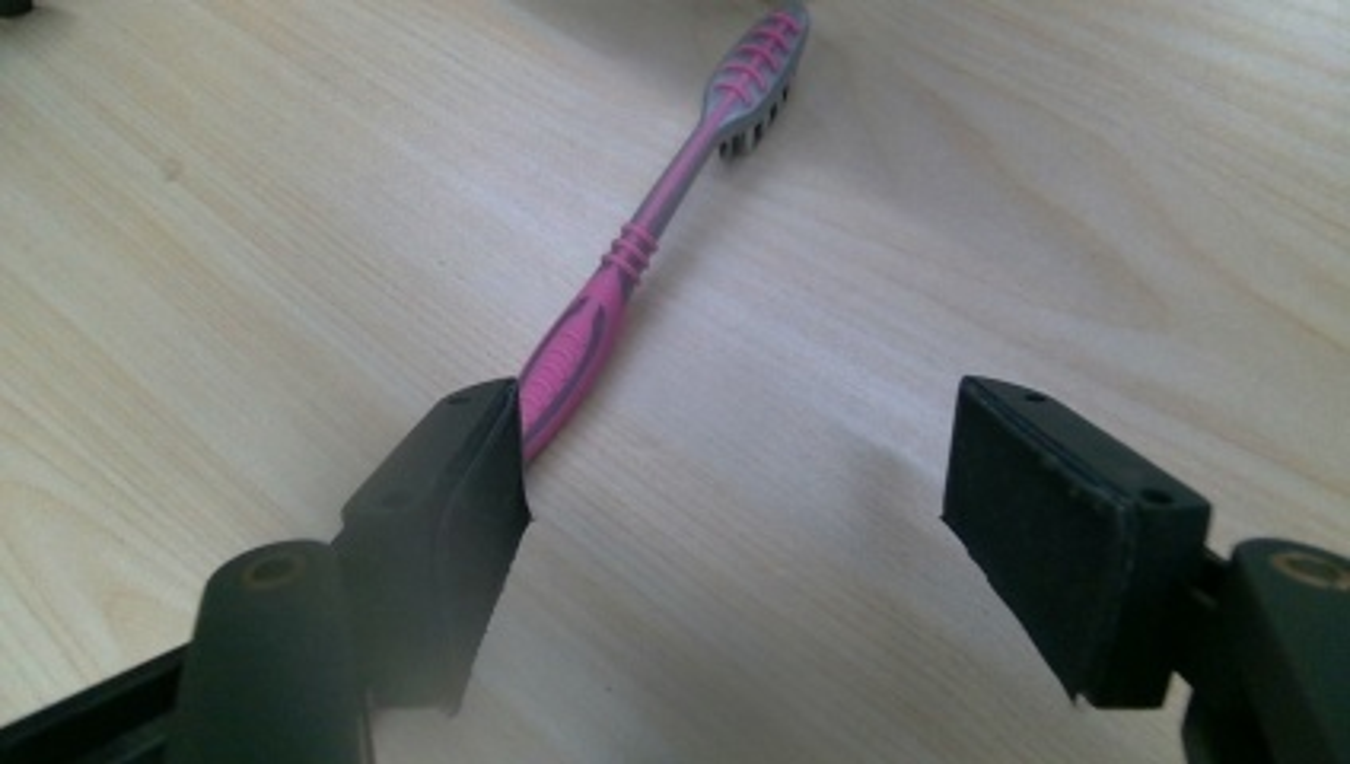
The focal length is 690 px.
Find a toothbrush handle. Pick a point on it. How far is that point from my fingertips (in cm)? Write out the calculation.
Where the fingertips would meet: at (728, 421), depth ~ 11.2 cm
Toothbrush handle: at (574, 351), depth ~ 13.3 cm
Ahead = object depth - fingertip depth = 13.3 - 11.2 = 2.1 cm
Right of the fingertips ~ -2.8 cm
Down from the fingertips ~ -1.2 cm
Total distance = sqrt(ahead**2 + right**2 + down**2) = sqrt(2.1**2 + (-2.8)**2 + (-1.2)**2) = 3.7 cm
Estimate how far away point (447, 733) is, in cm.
13.5
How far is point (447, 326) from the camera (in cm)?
15.1
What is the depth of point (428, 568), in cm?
6.5
